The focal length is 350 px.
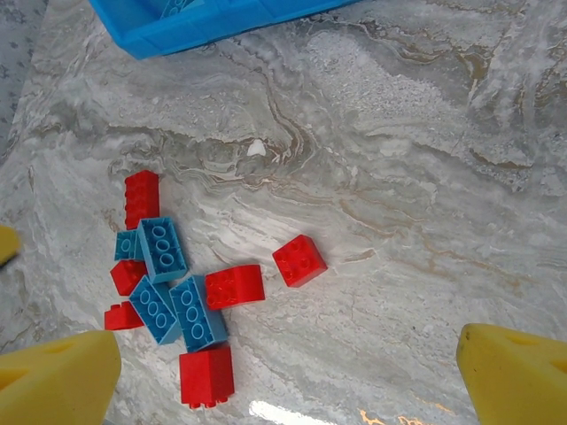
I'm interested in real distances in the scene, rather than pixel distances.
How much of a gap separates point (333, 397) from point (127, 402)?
0.730 ft

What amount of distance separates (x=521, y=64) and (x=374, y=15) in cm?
13.3

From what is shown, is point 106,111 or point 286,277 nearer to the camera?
point 286,277

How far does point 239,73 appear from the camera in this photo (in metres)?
0.38

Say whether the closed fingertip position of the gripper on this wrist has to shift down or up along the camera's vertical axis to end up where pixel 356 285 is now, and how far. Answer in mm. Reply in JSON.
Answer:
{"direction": "down", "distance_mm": 21}

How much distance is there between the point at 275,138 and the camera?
1.099ft

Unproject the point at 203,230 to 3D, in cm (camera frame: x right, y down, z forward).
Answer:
(-8.3, 1.8, 35.1)

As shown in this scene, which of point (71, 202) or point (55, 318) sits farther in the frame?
point (71, 202)

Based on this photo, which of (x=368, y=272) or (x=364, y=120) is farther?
(x=364, y=120)

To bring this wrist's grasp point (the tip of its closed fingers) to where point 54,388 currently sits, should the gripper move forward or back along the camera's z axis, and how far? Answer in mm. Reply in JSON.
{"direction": "back", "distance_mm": 24}

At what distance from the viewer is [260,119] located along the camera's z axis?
350 millimetres

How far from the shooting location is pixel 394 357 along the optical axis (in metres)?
0.24

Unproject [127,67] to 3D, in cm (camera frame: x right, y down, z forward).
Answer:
(-21.9, -20.2, 47.7)

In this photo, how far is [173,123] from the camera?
0.41 m

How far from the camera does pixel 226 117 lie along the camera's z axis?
0.37 metres

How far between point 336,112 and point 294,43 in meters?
0.10

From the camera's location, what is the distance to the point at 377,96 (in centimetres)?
29.6

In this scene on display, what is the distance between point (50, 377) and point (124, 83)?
0.49m

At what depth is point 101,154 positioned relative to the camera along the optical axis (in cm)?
46.0

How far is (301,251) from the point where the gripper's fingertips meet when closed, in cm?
18.3

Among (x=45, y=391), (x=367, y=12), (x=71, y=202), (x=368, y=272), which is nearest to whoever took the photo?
(x=45, y=391)

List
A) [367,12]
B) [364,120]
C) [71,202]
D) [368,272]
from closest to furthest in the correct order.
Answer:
[368,272] → [364,120] → [367,12] → [71,202]

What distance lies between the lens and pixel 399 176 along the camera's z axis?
0.895 feet

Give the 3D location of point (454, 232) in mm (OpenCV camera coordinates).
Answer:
(121, 14, 246)

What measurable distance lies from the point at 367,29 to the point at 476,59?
102mm

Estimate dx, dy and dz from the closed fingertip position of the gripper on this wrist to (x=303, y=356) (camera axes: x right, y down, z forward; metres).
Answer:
(0.014, 0.079, 0.182)

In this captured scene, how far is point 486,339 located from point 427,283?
0.17m
